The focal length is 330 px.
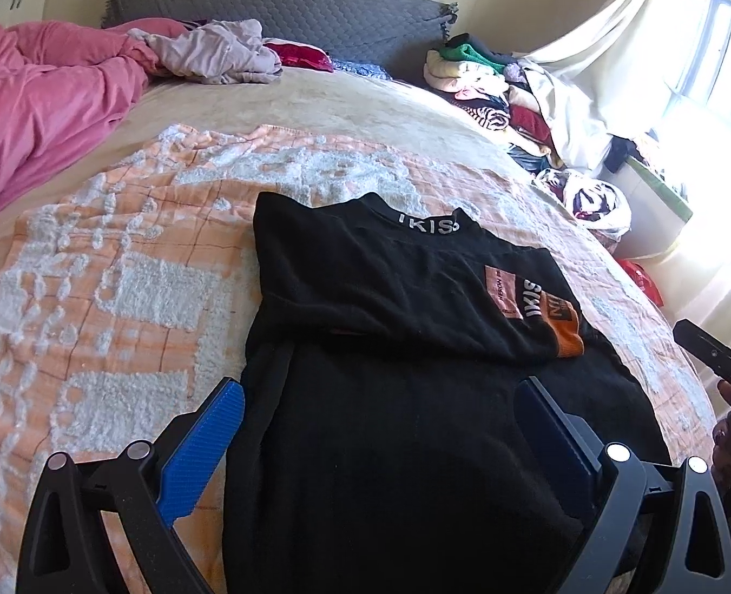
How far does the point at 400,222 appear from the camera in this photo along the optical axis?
388mm

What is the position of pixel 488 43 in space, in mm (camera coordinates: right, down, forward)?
(800, -1679, 1625)

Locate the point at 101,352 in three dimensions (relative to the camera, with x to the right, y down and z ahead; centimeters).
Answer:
(-19.6, 4.2, 18.7)

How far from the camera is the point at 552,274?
0.40m

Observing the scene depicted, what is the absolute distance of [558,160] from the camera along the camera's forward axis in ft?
5.20

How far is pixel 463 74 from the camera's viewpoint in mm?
1392

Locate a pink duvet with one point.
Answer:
(25, 103)

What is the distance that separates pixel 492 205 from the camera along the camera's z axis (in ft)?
1.82

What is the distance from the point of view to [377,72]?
154.3 centimetres

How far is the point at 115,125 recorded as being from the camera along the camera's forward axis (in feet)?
1.51

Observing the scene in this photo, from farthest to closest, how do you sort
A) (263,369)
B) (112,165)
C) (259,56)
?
(259,56) → (112,165) → (263,369)

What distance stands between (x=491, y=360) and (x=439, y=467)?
12.3 cm

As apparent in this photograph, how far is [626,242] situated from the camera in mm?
1422

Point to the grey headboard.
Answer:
(280,5)

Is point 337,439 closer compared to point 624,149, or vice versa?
point 337,439

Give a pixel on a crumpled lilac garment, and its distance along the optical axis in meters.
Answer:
[214,54], 0.743 meters

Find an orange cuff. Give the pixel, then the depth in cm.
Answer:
(566, 333), 32.1 cm

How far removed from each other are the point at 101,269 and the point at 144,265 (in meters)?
0.04

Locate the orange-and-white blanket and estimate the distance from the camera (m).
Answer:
(106, 292), 0.220 m

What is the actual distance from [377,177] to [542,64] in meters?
1.92

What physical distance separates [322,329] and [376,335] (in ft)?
0.13

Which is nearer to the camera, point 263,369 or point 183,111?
point 263,369
